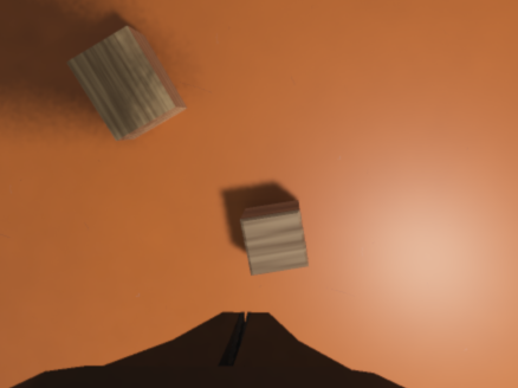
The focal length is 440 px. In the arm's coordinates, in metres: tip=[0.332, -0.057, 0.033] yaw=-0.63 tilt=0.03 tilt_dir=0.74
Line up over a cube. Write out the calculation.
Cube: pixel (274, 238)
Going straight down, the gripper lands at: (266, 233)
Error right in the picture ≈ 0.005 m
Error up in the picture ≈ -0.003 m
Picture right, in the arm's axes = (cos(yaw), sin(yaw)) = (cos(-0.63), sin(-0.63)) = (0.808, -0.589)
Picture up, in the arm's axes = (-sin(yaw), cos(yaw)) = (0.589, 0.808)
Move = error right * picture right + error up * picture up = 0.005 * (0.808, -0.589) + (-0.003) * (0.589, 0.808) = (0.002, -0.005) m
Target = tip + move = (0.332, -0.057) + (0.002, -0.005) = (0.334, -0.062) m
Length of the move = sqrt(0.002^2 + (-0.005)^2) = 0.005 m
Lined up before the move (within 0.02 m)? 0.005 < 0.02, so yes
